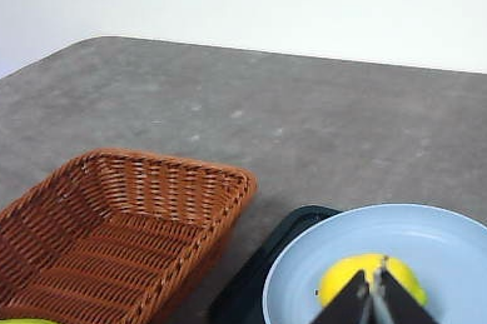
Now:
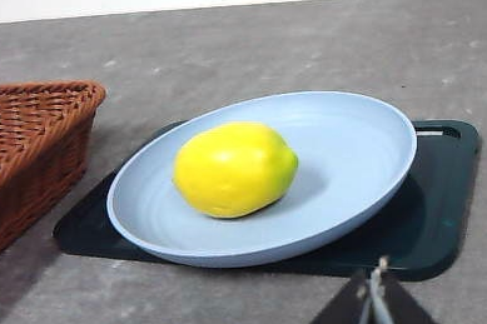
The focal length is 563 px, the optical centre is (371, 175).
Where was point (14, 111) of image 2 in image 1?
[172, 182]
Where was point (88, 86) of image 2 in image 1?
[243, 178]
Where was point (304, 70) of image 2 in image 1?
[415, 159]
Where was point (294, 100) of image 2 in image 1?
[415, 212]
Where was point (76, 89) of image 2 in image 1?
[232, 176]
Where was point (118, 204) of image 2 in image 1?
[270, 303]
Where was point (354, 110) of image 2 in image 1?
[470, 236]
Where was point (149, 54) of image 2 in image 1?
[271, 108]
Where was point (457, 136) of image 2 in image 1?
out of view
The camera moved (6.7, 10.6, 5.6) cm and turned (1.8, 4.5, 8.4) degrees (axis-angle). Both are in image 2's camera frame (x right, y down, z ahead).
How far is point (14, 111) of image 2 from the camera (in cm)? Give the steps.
Match in image 1: (172, 182)
Lens distortion: small
Corrected for the turn = (172, 182) rotated by (-1.8, -4.5, -8.4) degrees = (125, 233)
Parallax in y = 233 - 111 = 122 px
Pixels from centre = 233 - 175 = 58 px
Depth = (focal length · move down - pixels from centre · move ahead) / parallax = (563 · 10.6 - 58 · 5.6) / 122 = (5967.8 - 324.8) / 122 = 5643 / 122 = 46.3 cm
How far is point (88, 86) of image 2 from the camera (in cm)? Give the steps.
Match in image 1: (243, 178)
Lens distortion: small
Corrected for the turn = (243, 178) rotated by (-1.8, -4.5, -8.4) degrees = (199, 218)
Parallax in y = 218 - 86 = 132 px
Pixels from centre = 218 - 175 = 43 px
Depth = (focal length · move down - pixels from centre · move ahead) / parallax = (563 · 10.6 - 43 · 5.6) / 132 = (5967.8 - 240.8) / 132 = 5727 / 132 = 43.4 cm
